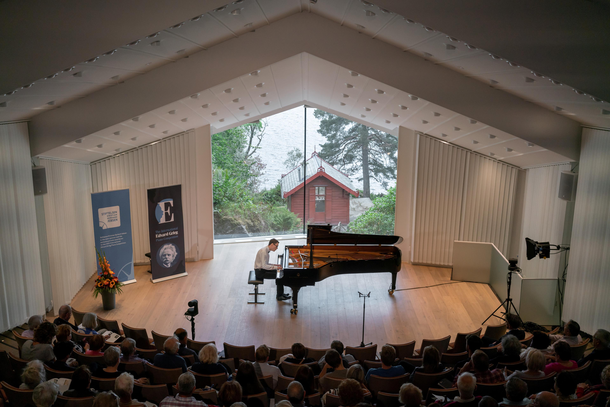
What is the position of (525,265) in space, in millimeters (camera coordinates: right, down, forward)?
(4496, 1257, 8711)

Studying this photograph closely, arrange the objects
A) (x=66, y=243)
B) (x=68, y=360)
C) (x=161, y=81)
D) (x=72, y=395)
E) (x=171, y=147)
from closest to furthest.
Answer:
(x=72, y=395)
(x=68, y=360)
(x=161, y=81)
(x=66, y=243)
(x=171, y=147)

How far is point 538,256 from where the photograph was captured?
8094mm

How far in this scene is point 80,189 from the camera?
880cm

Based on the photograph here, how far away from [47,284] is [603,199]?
9041 millimetres

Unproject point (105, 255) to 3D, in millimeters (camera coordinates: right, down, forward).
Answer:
(-3928, 1030, 8398)

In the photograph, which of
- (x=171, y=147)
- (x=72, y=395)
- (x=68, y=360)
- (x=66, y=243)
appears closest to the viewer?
(x=72, y=395)

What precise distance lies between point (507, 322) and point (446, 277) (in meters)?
4.23

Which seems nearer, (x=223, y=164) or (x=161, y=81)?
(x=161, y=81)

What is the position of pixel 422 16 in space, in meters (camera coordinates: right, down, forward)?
(1.25, -1.99, 4.53)

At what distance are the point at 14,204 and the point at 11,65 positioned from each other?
110 inches

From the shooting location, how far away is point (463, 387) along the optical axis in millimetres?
3605

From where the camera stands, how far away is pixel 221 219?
14.8 m

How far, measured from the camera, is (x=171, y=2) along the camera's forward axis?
450cm

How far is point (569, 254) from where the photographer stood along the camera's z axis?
702 centimetres

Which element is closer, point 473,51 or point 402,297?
point 473,51

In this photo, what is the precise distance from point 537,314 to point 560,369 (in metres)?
3.20

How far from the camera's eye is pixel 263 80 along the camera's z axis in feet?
26.8

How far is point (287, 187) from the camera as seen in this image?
48.0 ft

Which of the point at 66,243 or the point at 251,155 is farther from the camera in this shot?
the point at 251,155

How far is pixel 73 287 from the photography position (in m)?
8.31

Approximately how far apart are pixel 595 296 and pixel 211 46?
6950mm

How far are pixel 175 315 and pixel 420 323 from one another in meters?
4.36
